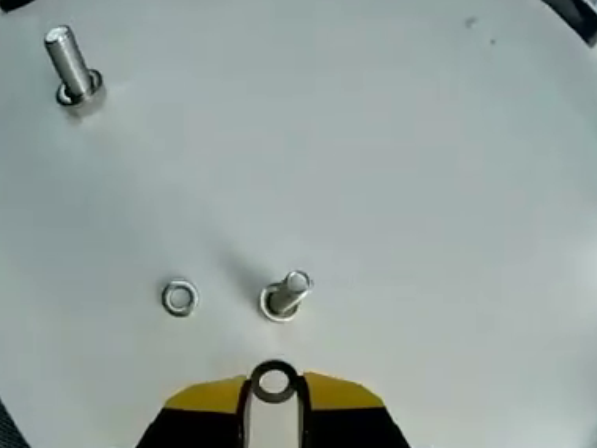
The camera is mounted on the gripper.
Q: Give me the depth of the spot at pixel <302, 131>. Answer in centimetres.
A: 21.4 cm
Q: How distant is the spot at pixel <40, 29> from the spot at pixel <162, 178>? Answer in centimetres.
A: 25.5 cm
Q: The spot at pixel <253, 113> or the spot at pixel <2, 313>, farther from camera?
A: The spot at pixel <253, 113>
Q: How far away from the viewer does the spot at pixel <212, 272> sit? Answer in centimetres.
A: 17.0 cm
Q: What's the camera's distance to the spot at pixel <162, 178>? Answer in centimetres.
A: 18.4 cm
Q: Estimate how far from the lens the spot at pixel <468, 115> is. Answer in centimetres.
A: 25.7 cm
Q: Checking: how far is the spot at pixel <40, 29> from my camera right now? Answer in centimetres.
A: 22.0 cm
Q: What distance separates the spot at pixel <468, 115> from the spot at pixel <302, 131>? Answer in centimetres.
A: 16.0 cm
